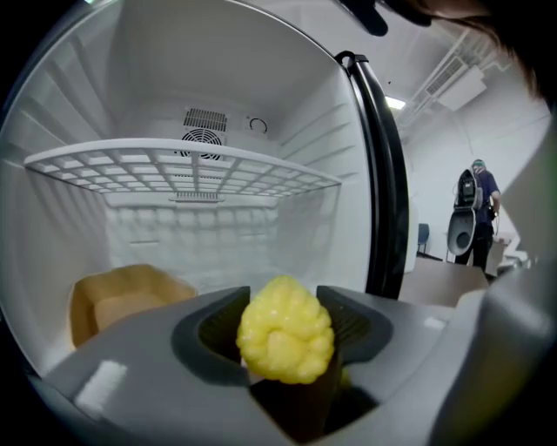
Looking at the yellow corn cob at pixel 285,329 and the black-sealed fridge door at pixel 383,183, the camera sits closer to the yellow corn cob.
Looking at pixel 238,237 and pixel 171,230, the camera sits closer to pixel 171,230.
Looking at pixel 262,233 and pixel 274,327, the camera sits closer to pixel 274,327.
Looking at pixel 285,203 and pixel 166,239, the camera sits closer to pixel 166,239.
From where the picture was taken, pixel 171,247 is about 19.6 centimeters away.
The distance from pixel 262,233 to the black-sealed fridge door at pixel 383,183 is 24.9 centimeters.
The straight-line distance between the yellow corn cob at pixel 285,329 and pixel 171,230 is 24.2 centimeters.
